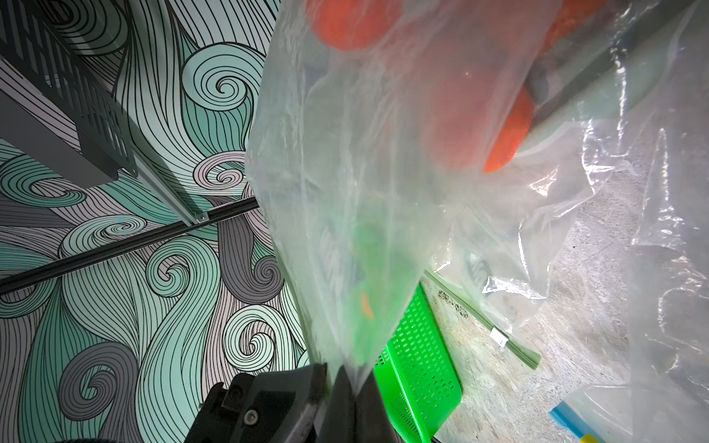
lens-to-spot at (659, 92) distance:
13.2 cm
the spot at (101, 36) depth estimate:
33.2 cm
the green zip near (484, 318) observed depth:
30.9 cm
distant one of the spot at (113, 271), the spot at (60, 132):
the spot at (113, 271)
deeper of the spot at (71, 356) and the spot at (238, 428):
the spot at (71, 356)
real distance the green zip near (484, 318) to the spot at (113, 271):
85.4 cm
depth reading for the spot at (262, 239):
81.6 cm
